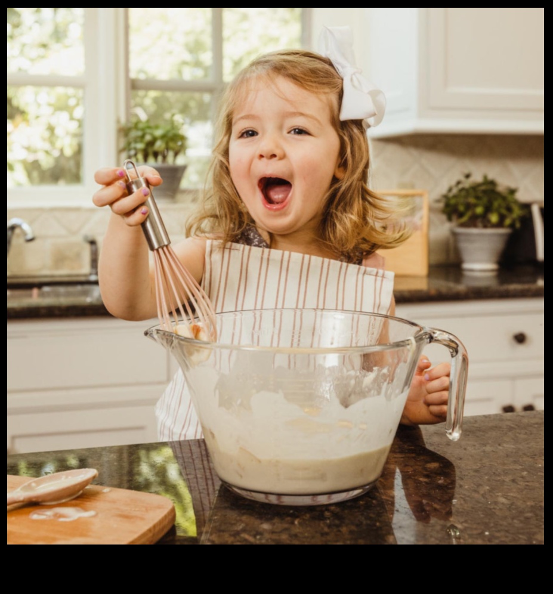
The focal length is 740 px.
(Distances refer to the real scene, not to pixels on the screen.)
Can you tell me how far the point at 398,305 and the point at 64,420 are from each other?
89 cm

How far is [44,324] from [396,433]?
1182mm

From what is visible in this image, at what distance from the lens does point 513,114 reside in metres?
2.32

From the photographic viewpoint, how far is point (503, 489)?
63 cm

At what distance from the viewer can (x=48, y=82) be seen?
7.76 feet

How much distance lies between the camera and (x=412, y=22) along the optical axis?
7.26 feet

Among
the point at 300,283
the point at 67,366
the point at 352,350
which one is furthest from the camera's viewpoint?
the point at 67,366

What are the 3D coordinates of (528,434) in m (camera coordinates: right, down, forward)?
(0.27, 0.15, 0.80)

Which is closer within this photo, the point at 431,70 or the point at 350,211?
the point at 350,211

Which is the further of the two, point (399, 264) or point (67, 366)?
point (399, 264)

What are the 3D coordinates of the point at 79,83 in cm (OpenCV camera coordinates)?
(-63, -69, 240)

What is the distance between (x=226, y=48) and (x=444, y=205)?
91 centimetres

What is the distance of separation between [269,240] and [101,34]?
1.53m

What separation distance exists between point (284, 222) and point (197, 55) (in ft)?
5.38

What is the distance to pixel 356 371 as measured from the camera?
1.89ft

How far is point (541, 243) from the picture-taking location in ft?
8.09

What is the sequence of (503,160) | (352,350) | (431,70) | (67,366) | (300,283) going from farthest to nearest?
(503,160) → (431,70) → (67,366) → (300,283) → (352,350)

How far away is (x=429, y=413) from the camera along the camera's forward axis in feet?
2.76

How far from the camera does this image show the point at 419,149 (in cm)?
259

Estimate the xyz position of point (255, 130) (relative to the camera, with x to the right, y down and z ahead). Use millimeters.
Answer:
(-29, -231, 1035)

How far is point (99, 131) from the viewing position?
241 cm

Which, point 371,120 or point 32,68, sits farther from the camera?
point 32,68
